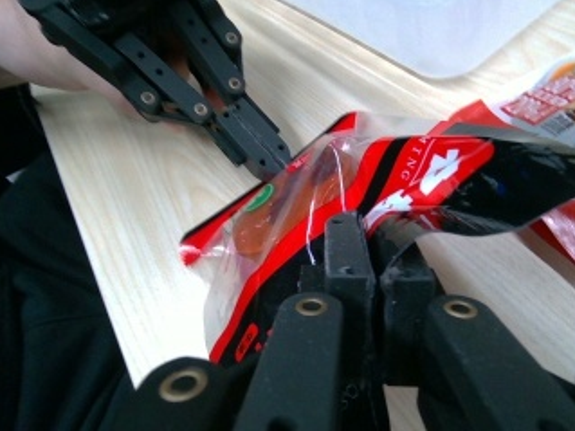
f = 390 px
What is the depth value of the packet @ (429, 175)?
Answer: 0.087 metres.
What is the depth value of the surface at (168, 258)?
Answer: 0.206 metres.
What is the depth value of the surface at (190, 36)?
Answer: 0.184 metres.
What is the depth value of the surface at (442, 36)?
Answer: 0.207 metres.
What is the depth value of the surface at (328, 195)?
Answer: 0.115 metres.
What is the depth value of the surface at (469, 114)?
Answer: 0.169 metres.
